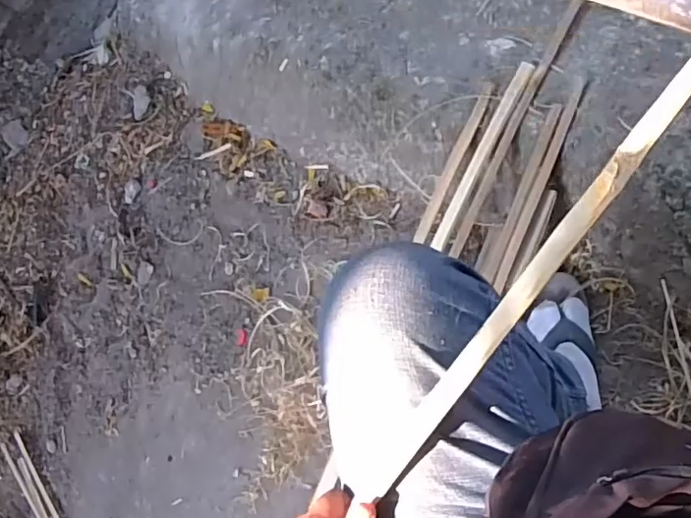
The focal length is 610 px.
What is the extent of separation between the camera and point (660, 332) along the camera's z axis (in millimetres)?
708

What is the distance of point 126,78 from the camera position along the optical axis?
1276mm

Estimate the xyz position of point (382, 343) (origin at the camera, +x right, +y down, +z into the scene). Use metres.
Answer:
(0.026, 0.060, 0.432)

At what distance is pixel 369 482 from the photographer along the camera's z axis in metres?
0.433

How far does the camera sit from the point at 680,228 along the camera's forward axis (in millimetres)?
680

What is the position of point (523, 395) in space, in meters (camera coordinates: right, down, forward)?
(0.135, 0.107, 0.448)

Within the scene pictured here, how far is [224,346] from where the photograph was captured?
100.3 cm

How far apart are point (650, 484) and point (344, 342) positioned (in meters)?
0.245

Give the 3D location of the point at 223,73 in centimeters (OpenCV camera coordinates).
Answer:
(-25.5, -34.5, 112.7)

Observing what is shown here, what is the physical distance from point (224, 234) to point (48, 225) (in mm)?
470

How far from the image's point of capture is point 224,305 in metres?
1.029

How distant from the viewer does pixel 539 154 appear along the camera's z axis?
773 millimetres

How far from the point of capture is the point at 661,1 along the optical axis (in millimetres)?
314

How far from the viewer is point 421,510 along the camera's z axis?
0.417 meters
